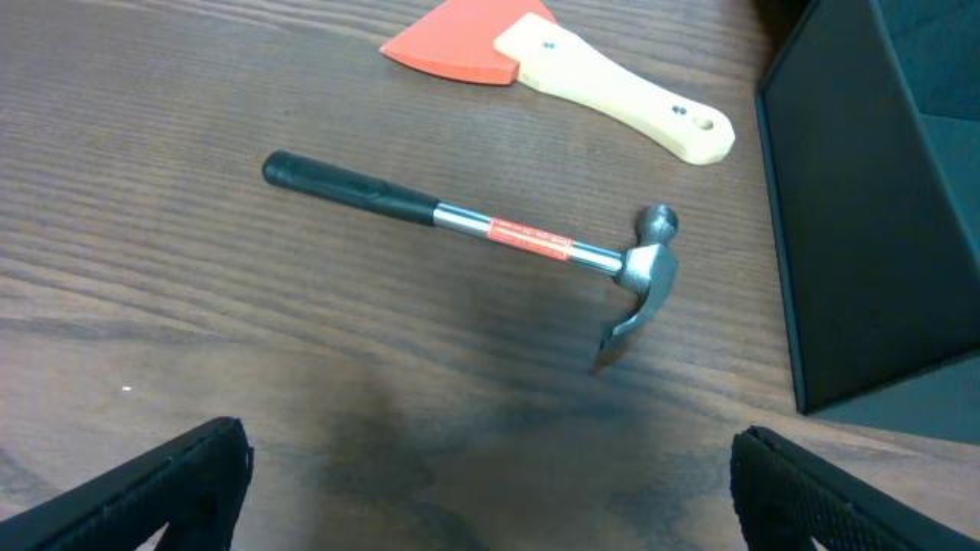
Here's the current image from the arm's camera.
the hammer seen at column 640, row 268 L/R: right
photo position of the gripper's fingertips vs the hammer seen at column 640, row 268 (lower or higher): lower
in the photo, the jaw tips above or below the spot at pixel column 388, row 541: above
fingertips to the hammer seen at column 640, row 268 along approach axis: 0.107 meters
